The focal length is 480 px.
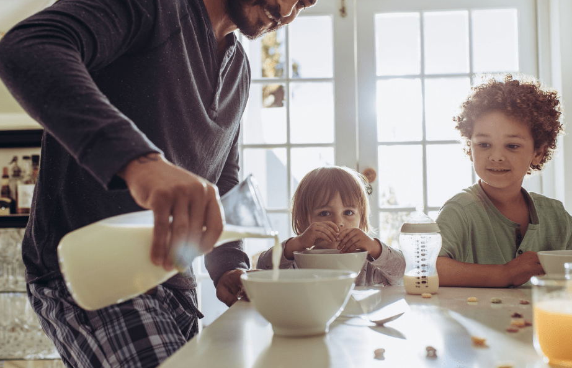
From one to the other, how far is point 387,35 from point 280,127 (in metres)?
0.71

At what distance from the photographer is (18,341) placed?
199 centimetres

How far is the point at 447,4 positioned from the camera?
236 centimetres

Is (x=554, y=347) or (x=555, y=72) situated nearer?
(x=554, y=347)

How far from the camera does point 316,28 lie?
7.92 ft

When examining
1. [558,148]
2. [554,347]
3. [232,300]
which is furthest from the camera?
[558,148]

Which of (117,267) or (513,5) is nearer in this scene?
(117,267)

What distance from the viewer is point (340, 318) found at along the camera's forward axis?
713 mm

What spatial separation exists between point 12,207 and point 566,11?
266 centimetres

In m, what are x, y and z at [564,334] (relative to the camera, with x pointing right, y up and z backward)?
(0.28, -0.15, -0.47)

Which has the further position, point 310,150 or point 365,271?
point 310,150

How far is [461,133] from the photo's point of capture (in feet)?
5.33

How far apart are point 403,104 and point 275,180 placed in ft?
2.44

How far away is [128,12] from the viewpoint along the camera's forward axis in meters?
0.74

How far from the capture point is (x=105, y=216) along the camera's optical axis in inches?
32.0

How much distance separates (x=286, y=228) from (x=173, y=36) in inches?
64.2

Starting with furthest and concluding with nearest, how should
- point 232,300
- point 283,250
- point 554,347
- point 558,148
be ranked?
point 558,148
point 283,250
point 232,300
point 554,347

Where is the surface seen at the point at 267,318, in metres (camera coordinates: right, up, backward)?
(-0.02, -0.17, -0.61)

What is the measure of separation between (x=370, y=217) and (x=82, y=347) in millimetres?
1778

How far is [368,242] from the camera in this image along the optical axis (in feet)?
3.88

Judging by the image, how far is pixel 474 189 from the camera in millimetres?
1445

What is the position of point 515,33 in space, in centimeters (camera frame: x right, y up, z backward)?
(113, 74, -234)

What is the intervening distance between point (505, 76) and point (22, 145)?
202cm
